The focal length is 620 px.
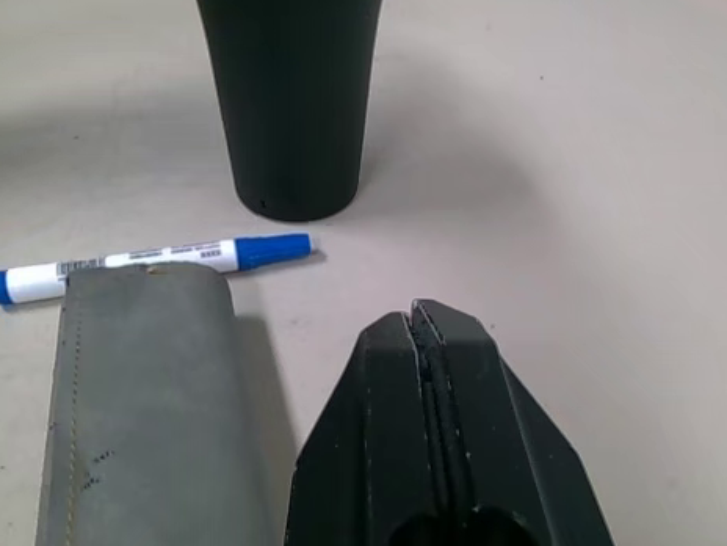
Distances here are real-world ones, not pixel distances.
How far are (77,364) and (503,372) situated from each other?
153 mm

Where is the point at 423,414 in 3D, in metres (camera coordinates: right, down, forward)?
(0.007, 0.016, 0.068)

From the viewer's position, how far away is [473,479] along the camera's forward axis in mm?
60

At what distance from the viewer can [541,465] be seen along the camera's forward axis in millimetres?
64

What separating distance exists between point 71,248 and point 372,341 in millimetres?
241

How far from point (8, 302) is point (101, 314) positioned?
0.069 meters

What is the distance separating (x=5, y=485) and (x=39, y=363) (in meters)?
0.052

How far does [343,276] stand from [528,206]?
106 mm

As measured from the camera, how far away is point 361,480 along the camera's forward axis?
62 mm

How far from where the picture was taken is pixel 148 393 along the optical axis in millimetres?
179

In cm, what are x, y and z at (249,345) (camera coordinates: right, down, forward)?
(-4.4, 2.8, 23.5)

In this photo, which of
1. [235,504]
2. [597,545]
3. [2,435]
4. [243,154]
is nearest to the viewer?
[597,545]

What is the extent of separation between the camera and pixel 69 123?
0.361 meters

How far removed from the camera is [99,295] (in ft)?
0.674

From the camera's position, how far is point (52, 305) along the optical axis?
0.252 metres

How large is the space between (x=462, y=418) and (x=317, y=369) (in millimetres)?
167

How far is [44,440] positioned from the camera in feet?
0.672

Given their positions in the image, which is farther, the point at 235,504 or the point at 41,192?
the point at 41,192

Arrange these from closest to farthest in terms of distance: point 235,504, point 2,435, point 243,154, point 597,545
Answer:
point 597,545 → point 235,504 → point 2,435 → point 243,154

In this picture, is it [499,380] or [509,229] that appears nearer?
[499,380]

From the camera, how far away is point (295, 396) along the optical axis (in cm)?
22.0

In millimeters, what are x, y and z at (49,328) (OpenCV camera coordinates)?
(-126, 22, 243)

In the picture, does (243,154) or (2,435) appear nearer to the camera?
(2,435)
